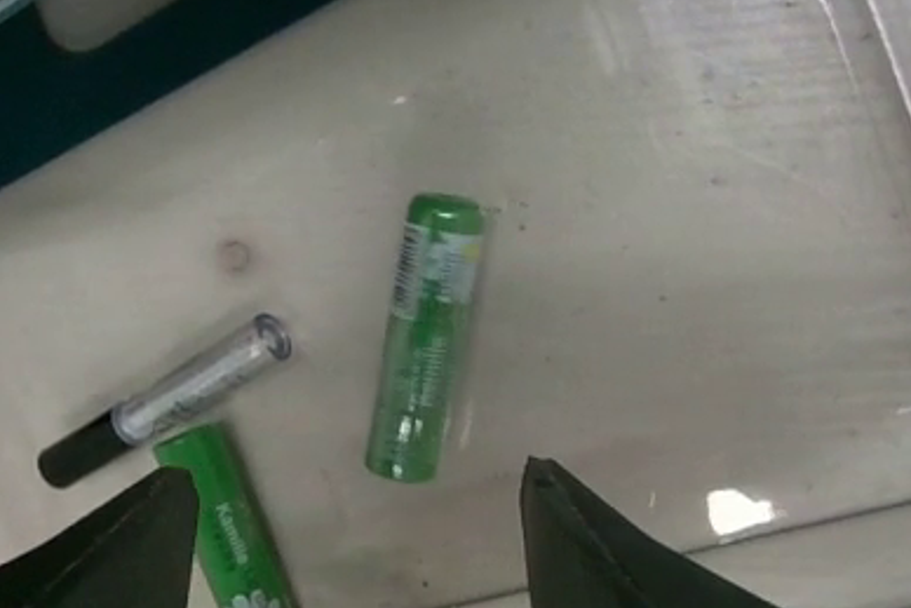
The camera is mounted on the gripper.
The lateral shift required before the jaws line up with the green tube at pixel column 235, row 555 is 38 millimetres to the left.
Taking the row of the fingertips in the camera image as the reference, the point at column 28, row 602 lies below it.
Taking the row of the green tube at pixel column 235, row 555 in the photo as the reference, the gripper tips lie above it.
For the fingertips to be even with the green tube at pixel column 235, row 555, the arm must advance 45 millimetres.
